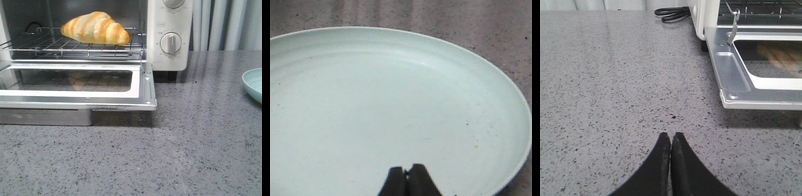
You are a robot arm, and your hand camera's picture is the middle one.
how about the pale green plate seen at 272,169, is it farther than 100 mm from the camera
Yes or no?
yes

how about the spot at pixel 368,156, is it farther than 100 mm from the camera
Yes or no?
yes

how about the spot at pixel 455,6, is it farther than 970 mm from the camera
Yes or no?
no

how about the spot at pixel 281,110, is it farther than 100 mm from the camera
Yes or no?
yes

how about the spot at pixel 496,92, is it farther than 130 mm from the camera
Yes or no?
yes

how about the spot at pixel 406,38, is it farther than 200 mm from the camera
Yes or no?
yes

